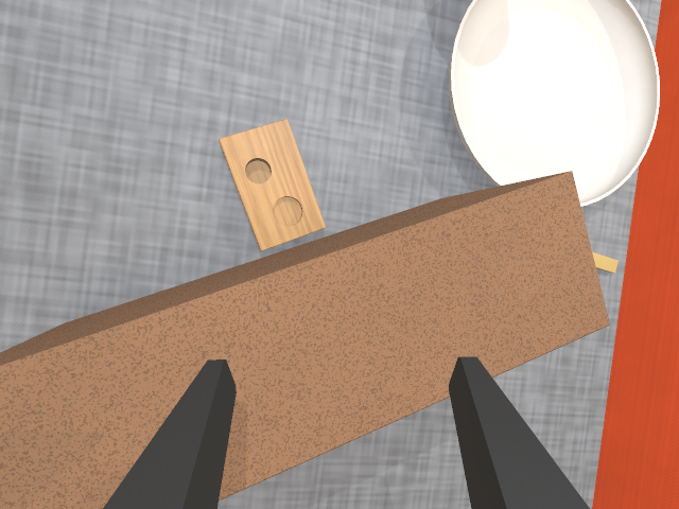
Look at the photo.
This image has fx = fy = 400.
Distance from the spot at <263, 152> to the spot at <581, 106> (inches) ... 9.6
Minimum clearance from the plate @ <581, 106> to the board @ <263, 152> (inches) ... 4.1
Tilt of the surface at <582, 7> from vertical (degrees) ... 68
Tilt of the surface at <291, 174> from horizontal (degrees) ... 0
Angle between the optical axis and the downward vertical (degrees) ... 13
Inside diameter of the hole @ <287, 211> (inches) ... 0.7
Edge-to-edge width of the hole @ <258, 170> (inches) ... 0.6
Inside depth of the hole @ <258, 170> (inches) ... 0.3
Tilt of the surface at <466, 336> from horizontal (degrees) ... 0
